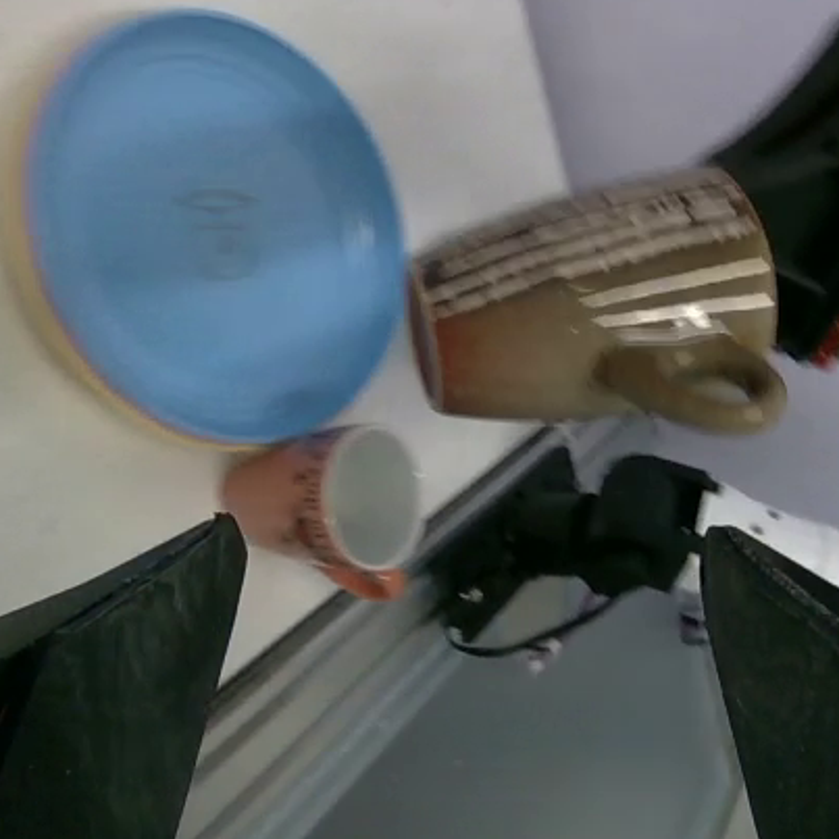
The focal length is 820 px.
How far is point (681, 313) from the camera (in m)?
0.197
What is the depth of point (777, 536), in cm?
52.3
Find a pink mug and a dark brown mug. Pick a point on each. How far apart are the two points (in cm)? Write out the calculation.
Pink mug: pixel (302, 517), depth ≈ 36.5 cm
Dark brown mug: pixel (594, 304), depth ≈ 19.4 cm
Gap in the image plane ≈ 12.9 cm
Depth gap = 36.5 - 19.4 = 17.1 cm
Total distance = √(gap in the image plane² + depth gap²) = √(12.9² + 17.1²) = 21.4 cm
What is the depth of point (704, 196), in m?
0.208
